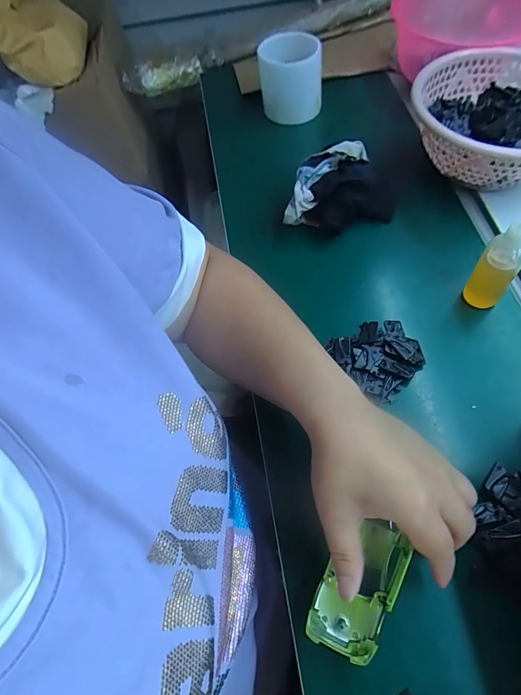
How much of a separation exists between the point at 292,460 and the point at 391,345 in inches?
6.04

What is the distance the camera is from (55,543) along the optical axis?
157 mm

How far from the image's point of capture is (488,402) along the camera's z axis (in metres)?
0.340

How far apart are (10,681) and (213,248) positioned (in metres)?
0.304

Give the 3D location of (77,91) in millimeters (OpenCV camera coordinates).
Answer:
(-270, -374, 647)

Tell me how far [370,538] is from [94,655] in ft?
0.672

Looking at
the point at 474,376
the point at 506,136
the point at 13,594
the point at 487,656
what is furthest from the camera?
the point at 506,136

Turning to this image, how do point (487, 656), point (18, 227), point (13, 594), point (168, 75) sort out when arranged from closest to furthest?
point (13, 594), point (18, 227), point (487, 656), point (168, 75)

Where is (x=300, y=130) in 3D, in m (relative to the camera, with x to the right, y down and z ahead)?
(0.067, -0.314, 0.590)

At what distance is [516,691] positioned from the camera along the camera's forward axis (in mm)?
193

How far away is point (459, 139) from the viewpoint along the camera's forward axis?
0.379 meters

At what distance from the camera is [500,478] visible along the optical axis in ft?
0.871

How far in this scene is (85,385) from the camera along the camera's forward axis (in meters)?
0.187

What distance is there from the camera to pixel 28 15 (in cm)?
63.3

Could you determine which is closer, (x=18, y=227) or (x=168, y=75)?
(x=18, y=227)

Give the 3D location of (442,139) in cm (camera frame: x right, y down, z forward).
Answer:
(19.6, -21.3, 39.5)

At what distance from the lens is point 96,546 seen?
163mm

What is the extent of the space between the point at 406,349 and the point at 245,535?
0.766ft

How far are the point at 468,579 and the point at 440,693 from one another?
81 mm

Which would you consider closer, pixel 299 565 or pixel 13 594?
pixel 13 594

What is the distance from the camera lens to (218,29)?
85.6 cm

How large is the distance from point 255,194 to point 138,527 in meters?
0.680

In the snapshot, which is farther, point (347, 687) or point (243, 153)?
point (243, 153)
